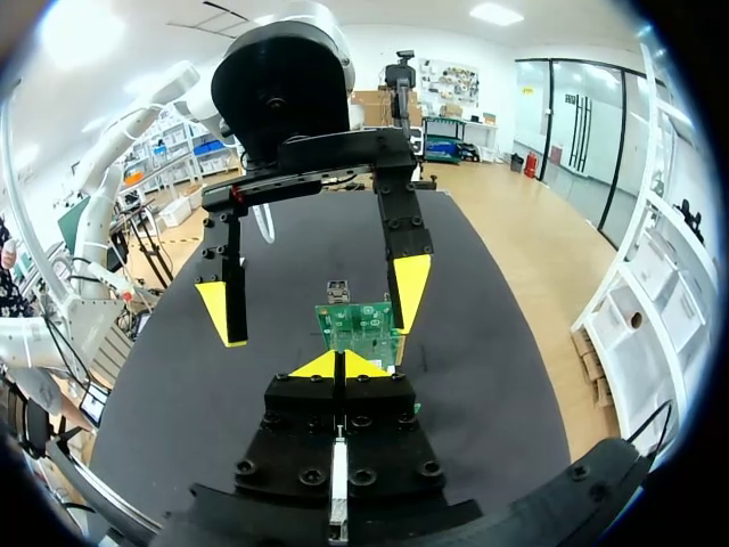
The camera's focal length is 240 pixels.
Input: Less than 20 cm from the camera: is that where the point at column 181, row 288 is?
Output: No.
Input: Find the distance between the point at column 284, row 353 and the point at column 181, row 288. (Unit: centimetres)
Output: roughly 29.8 cm
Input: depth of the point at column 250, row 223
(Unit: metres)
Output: The camera is 0.592 m from the point at column 250, row 223.
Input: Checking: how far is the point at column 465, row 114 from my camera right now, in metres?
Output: About 3.268 m.
